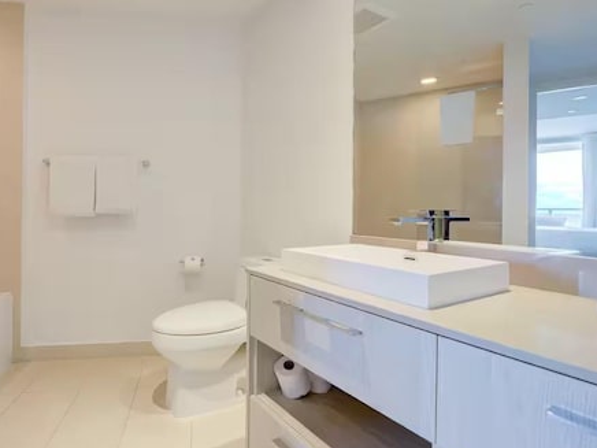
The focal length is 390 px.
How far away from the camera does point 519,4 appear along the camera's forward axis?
1174mm

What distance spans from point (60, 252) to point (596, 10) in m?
2.67

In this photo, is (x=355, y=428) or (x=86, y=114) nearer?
(x=355, y=428)

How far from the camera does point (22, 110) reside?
2.18 m

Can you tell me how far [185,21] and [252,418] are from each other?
237cm

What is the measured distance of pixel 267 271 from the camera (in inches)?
50.5

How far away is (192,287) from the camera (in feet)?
8.45

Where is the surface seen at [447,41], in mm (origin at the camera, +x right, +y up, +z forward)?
(501, 629, 1383)

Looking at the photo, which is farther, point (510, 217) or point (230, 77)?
point (230, 77)

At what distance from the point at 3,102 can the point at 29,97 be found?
15 centimetres

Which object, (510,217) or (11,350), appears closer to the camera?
(510,217)

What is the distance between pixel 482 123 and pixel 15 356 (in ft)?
9.00

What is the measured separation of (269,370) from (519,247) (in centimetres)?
88

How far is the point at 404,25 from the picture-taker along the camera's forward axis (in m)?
1.49

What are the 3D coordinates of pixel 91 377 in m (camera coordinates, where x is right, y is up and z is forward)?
(-1.17, -0.86, 2.11)

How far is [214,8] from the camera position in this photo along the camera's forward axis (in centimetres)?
231

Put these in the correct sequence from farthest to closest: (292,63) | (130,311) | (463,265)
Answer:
(130,311) → (292,63) → (463,265)

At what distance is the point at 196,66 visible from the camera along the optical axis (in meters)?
2.51

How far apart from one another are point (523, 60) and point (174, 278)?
2166 mm

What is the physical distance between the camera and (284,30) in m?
2.11

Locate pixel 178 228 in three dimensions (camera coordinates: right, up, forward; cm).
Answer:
(-81, -3, 254)

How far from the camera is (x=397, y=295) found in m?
0.93

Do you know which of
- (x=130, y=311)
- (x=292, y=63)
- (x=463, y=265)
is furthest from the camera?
(x=130, y=311)
